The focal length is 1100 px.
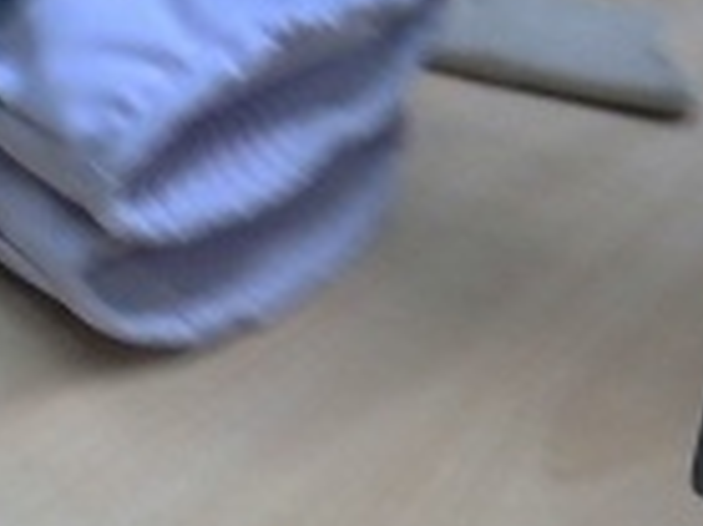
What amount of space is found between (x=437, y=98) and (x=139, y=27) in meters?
0.17

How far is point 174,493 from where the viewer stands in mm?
184

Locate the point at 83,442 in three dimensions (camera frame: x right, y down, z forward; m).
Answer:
(-0.047, 0.032, 0.190)

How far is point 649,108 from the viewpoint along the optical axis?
14.86 inches

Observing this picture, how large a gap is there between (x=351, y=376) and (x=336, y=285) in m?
0.03

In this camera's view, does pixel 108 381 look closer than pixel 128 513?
No

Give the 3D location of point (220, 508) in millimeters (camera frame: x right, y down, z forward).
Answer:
(-22, 41, 184)

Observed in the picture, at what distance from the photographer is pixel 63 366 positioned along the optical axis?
20.7 cm

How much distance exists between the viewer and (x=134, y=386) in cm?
20.7

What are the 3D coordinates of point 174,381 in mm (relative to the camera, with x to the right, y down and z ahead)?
(-34, 23, 210)

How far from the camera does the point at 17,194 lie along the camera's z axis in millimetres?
206

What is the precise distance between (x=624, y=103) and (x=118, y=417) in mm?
232

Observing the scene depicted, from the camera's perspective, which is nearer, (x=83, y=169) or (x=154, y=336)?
(x=83, y=169)

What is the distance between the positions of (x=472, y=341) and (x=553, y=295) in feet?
0.10

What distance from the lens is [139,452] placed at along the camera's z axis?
0.627 feet

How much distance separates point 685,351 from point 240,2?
122 millimetres

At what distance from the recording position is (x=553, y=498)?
0.21 metres

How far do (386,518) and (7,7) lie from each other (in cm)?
11.4

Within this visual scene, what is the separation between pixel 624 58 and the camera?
398 mm

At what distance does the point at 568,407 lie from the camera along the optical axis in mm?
231
